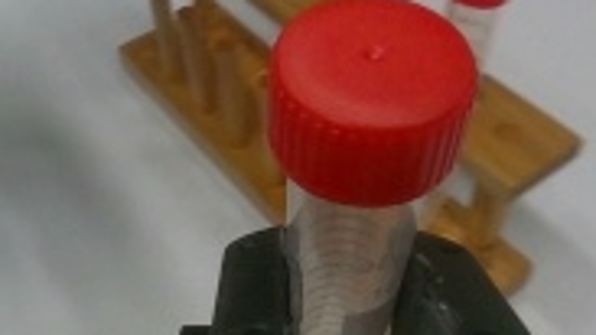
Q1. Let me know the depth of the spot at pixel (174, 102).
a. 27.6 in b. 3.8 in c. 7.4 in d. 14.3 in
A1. d

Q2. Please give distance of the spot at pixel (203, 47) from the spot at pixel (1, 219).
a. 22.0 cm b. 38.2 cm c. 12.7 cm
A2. c

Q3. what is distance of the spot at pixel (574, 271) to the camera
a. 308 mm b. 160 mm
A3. a

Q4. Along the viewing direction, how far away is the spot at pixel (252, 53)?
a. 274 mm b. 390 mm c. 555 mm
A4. b

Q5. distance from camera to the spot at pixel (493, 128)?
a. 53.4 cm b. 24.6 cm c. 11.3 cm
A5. b

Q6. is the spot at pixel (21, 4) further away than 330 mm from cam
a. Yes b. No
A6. a

